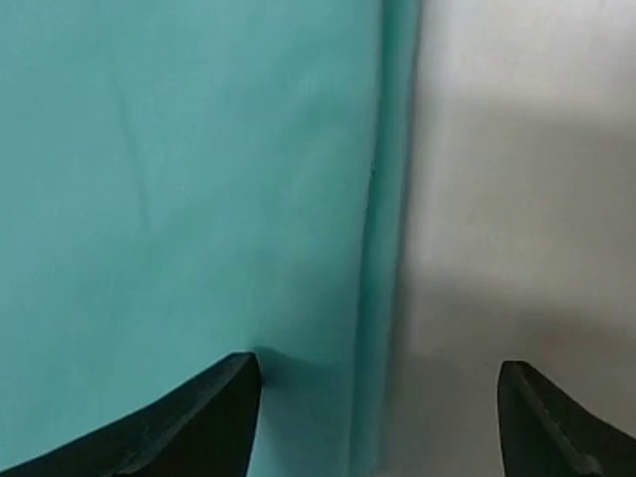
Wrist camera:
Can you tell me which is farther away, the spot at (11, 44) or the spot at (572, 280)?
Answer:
the spot at (11, 44)
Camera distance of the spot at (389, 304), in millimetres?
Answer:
155 millimetres
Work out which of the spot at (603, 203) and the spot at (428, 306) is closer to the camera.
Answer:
the spot at (603, 203)
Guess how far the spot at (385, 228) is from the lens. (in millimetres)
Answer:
149 millimetres
